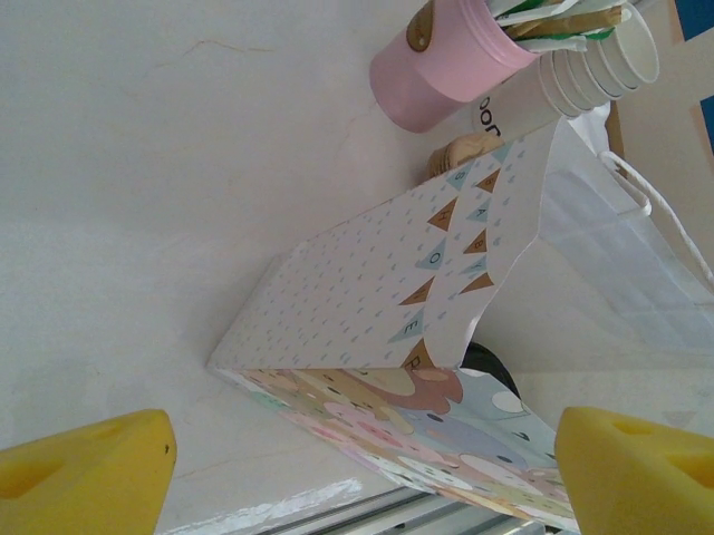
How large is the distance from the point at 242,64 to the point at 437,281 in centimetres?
34.3

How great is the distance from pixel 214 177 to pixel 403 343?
0.928 ft

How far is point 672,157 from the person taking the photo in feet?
2.454

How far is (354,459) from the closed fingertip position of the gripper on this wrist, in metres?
0.316

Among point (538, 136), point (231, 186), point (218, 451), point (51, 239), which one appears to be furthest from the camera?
point (231, 186)

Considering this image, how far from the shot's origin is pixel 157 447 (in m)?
0.087

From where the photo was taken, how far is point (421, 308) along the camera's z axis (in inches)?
5.66

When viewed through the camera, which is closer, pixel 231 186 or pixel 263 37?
pixel 231 186

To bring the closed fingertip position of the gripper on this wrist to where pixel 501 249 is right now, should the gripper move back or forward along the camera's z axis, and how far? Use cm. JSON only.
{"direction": "forward", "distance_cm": 4.7}

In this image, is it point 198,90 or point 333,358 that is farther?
point 198,90

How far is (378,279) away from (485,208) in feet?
0.166

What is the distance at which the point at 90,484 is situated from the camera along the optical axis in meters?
0.067

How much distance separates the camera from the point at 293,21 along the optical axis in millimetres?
443

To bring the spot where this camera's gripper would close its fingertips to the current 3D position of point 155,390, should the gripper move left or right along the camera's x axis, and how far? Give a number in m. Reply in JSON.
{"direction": "left", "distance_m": 0.144}

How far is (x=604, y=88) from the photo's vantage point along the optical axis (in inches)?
17.54

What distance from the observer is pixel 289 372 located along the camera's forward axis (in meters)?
0.197

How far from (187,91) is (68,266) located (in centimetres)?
17.2

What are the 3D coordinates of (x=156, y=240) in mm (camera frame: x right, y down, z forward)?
(-151, -20, 329)

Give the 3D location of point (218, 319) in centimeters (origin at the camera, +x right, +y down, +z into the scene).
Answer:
(-10.9, 4.1, 34.3)

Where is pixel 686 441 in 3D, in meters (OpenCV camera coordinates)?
(0.055, 0.029, 0.072)

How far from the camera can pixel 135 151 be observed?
333 mm

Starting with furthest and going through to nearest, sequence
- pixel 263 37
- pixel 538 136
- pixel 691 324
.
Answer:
1. pixel 263 37
2. pixel 691 324
3. pixel 538 136

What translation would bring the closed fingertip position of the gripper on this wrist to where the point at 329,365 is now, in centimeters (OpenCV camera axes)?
(-1.2, 0.1, 6.8)

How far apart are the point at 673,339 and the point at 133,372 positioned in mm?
341

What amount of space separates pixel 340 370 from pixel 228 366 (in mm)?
132

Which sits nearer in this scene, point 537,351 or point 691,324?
point 691,324

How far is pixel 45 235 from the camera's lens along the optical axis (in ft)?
0.953
